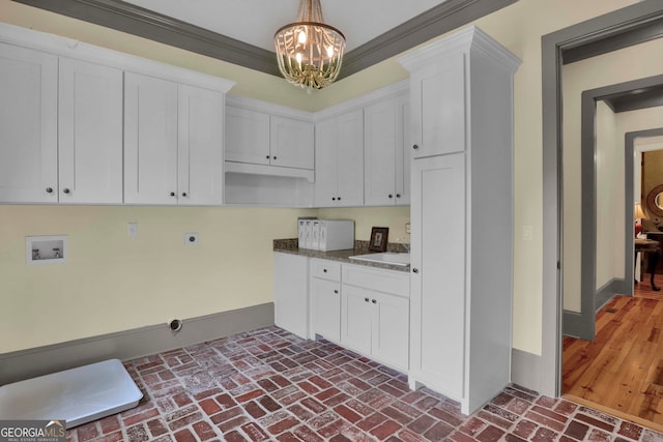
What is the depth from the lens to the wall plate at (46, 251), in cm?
265.0
